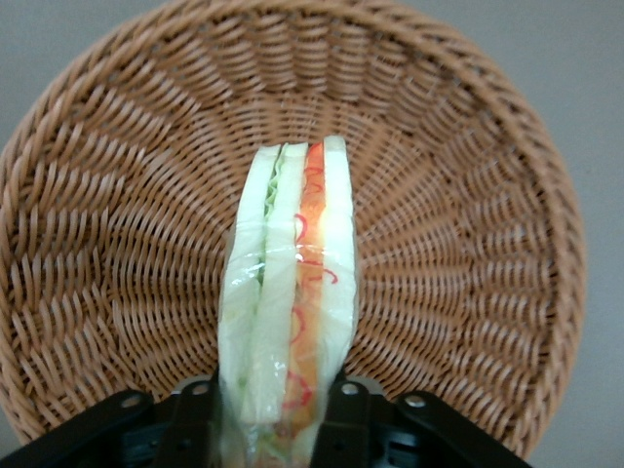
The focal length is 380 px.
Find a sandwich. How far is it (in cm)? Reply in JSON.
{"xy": [289, 302], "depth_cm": 13.1}
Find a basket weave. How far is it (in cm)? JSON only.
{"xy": [117, 244], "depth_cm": 21.9}
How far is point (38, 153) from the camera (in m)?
0.17
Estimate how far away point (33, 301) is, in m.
0.19
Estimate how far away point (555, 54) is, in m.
0.24
